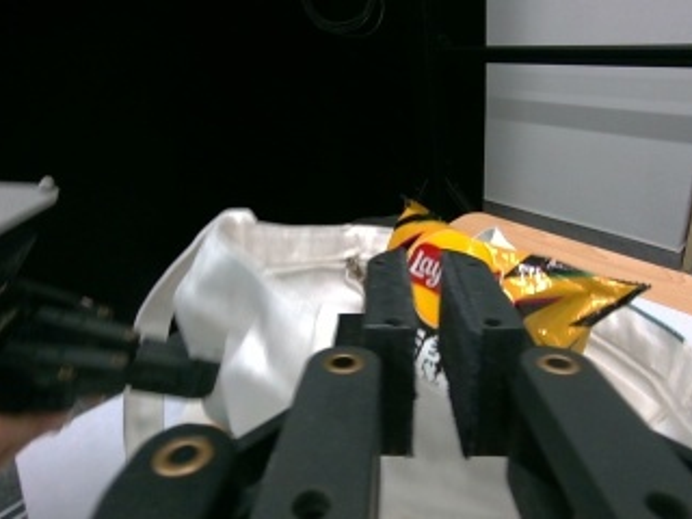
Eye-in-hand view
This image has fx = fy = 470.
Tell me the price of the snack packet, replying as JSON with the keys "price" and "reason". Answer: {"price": null, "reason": "The photo doesn't show what the packet cost, so I can't tell."}
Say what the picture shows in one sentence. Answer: A black robotic gripper is positioned at a yellow Lay's chip bag that rests on a white fabric bag.
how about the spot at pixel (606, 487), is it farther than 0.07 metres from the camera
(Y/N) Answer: N.
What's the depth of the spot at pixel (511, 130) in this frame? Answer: 1.608 metres.
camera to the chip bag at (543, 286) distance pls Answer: 0.227 metres.
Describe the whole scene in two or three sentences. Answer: The black jaws of a gripper reach in from the bottom of the view toward a shiny yellow Lay's bag, which lies on a white cloth bag with a strap. Another dark mechanical gripper is partly visible on the left. The background is mostly black, with a pale grey panel and a light wooden surface on the right.
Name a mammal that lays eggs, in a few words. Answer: The platypus
